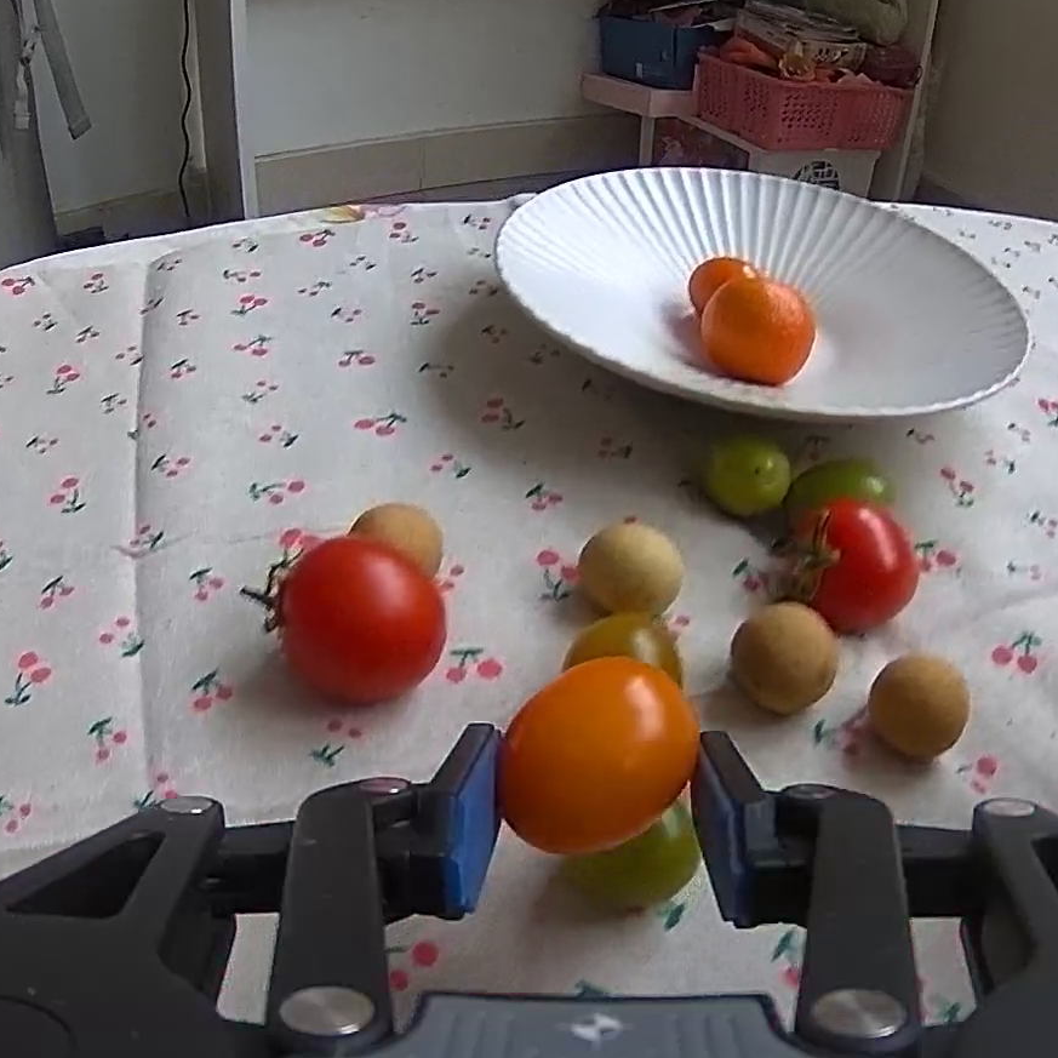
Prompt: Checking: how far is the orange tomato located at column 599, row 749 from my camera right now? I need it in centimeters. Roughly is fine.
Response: About 14 centimeters.

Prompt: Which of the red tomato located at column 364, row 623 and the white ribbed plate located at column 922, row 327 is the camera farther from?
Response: The white ribbed plate.

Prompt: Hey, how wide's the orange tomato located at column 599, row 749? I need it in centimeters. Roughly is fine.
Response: About 4 centimeters.

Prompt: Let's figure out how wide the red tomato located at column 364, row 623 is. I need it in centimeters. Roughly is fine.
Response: About 4 centimeters.

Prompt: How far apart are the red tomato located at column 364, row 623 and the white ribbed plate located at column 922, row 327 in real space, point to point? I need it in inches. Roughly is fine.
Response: About 10 inches.

